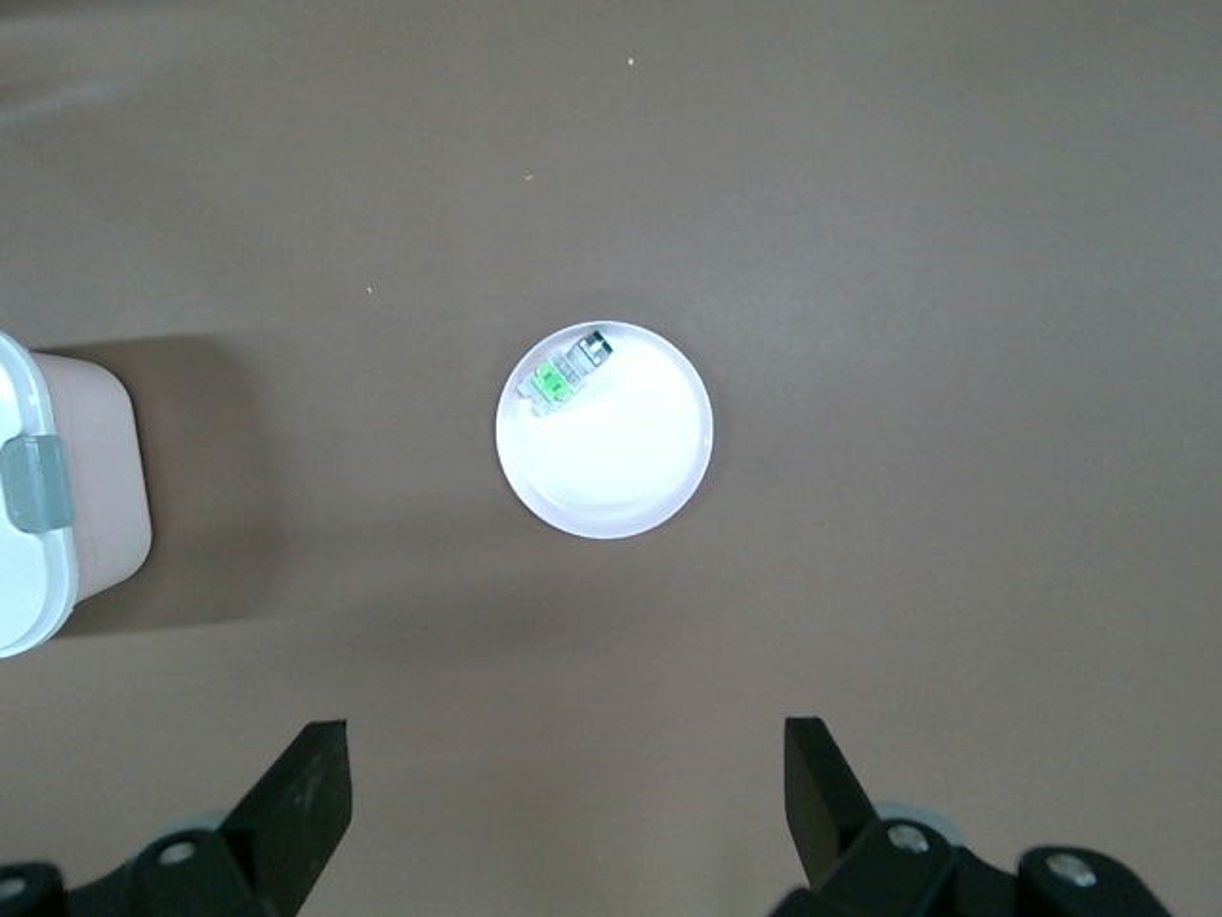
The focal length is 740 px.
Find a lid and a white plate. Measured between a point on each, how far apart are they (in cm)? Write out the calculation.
Lid: pixel (35, 495), depth ≈ 49.8 cm
White plate: pixel (608, 467), depth ≈ 64.5 cm
Difference in the image plane ≈ 38.9 cm
Depth difference = 64.5 - 49.8 = 14.7 cm
Distance = sqrt(difference in the image plane^2 + depth difference^2) = sqrt(38.9^2 + 14.7^2) = 41.6 cm
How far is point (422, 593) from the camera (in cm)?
66.2
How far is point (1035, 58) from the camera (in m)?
0.618
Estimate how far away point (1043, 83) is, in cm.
61.9
